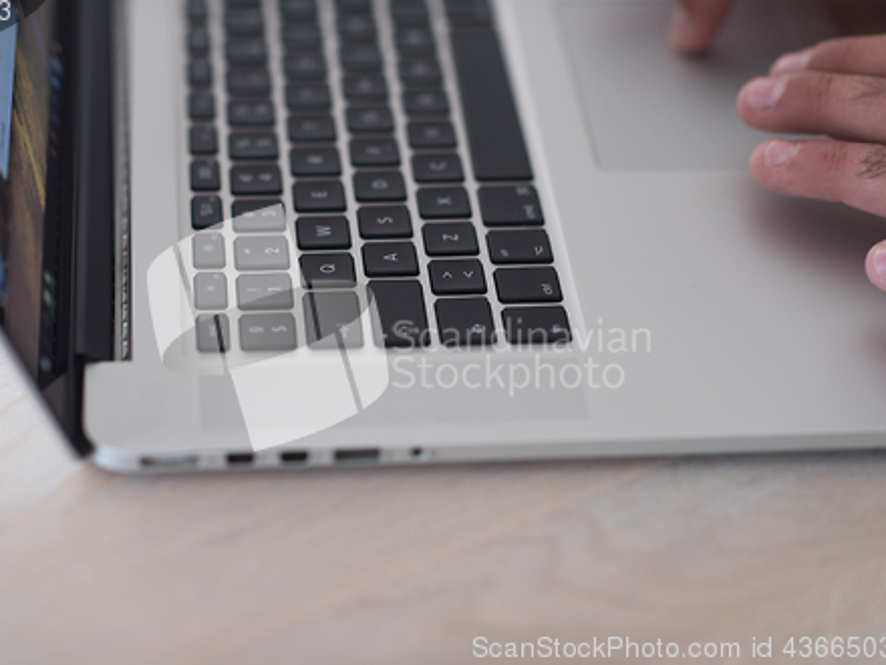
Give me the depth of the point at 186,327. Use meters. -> Roughly 0.320 m from the viewpoint.
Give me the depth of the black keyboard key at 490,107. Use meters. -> Roughly 0.389 m from the viewpoint.
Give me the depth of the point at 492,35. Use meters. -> Roughly 0.416 m from the viewpoint.
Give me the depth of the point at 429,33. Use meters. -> Roughly 0.414 m from the viewpoint.
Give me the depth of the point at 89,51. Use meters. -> Roughly 0.397 m from the viewpoint.
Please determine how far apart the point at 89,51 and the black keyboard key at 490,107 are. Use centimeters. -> Looks like 14.1 cm.
